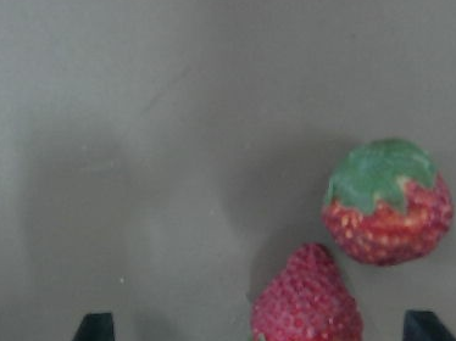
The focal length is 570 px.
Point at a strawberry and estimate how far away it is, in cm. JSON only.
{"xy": [388, 202], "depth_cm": 13.5}
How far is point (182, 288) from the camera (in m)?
0.16
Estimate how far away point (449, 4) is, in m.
0.15
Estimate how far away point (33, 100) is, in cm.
13.9
